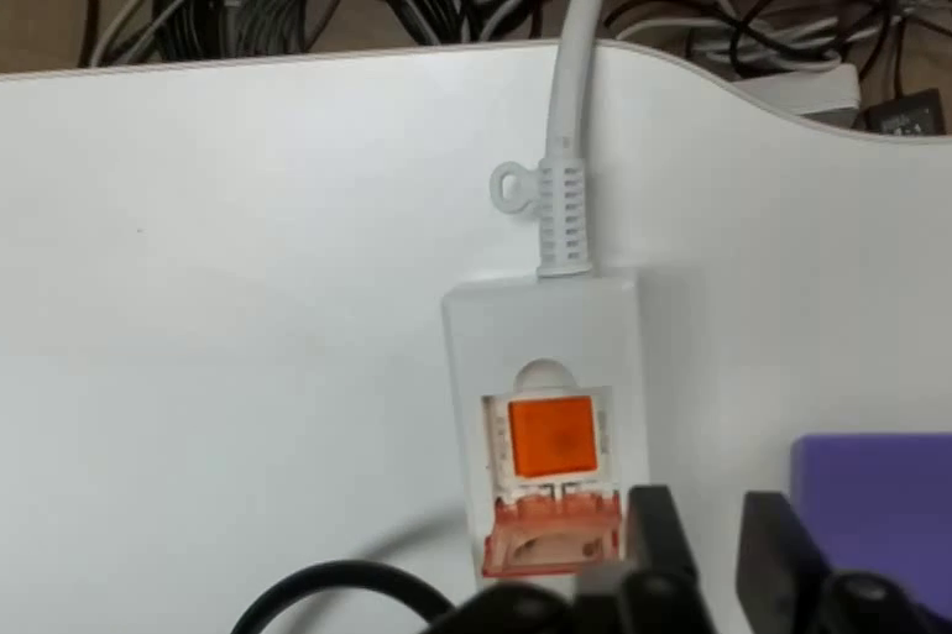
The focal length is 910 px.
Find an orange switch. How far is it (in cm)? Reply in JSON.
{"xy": [550, 422], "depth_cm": 23.8}
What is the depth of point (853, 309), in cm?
25.9
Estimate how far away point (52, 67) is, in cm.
109.2
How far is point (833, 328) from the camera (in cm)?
26.1
